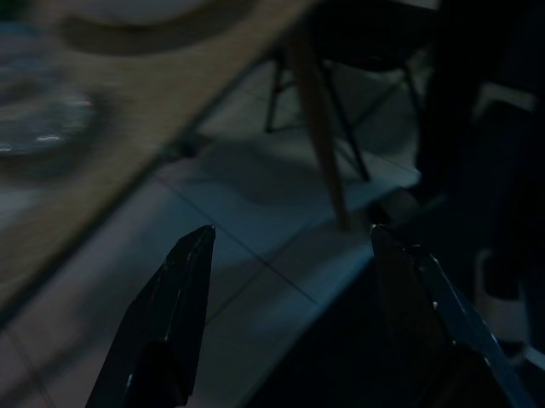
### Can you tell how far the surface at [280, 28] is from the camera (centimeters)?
26.8

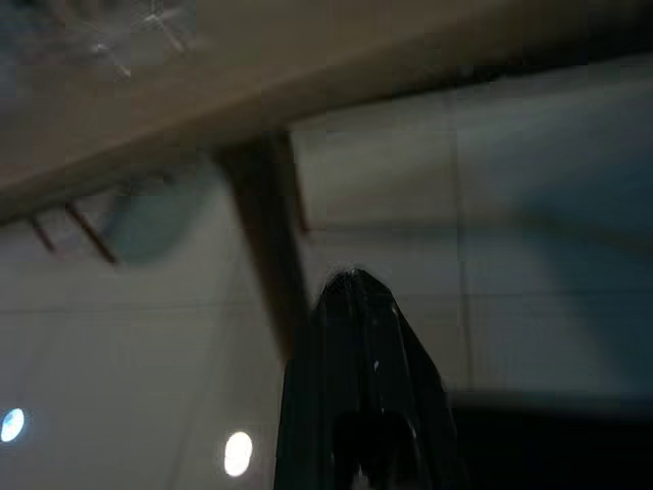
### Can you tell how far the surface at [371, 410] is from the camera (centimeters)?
6.6

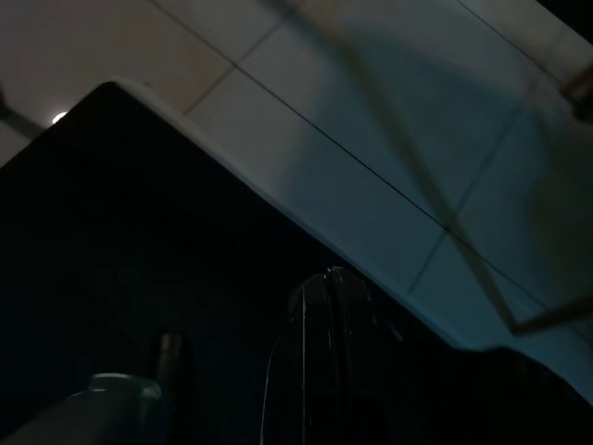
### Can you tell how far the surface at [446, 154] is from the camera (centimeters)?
83.3

